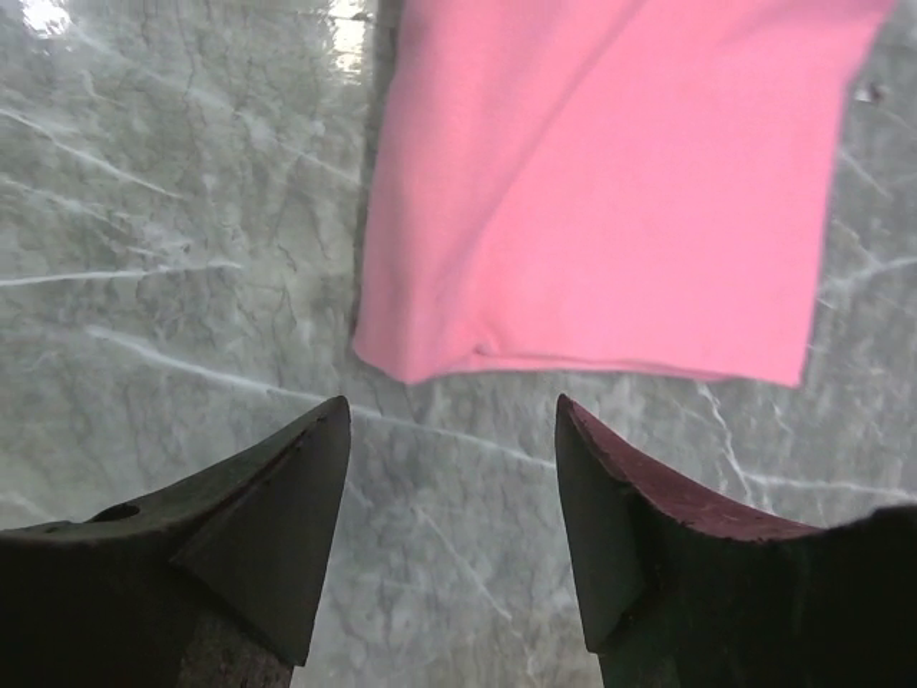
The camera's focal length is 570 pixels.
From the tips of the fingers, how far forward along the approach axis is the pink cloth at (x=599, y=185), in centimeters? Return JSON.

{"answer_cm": 9.1}

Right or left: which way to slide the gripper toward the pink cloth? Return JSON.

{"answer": "right"}

